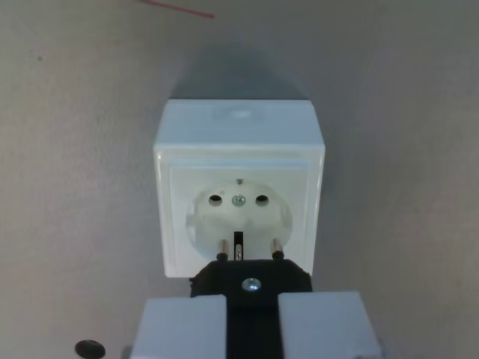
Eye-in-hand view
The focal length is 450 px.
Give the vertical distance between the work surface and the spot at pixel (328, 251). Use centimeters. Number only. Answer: 0.0
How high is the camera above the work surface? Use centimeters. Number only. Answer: 19.0
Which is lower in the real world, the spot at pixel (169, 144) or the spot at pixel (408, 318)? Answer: spot at pixel (408, 318)
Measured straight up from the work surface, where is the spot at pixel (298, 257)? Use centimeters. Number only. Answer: 4.8
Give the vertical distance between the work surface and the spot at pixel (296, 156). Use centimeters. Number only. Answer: 4.4
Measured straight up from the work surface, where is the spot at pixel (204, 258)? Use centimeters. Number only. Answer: 4.7
